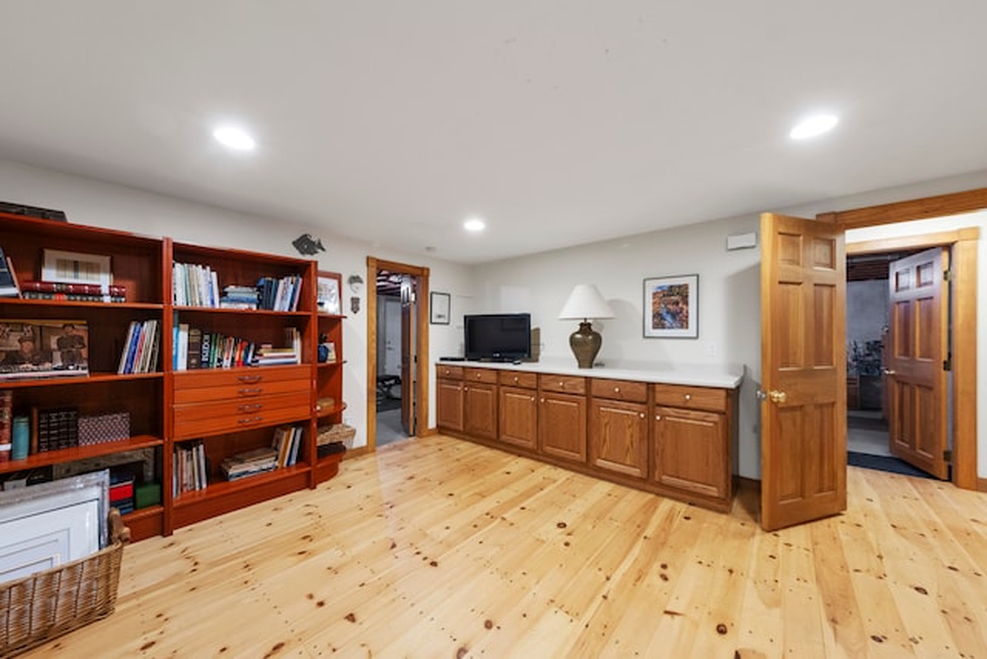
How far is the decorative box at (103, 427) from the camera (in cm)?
221.5
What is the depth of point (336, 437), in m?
3.115
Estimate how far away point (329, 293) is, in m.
3.413
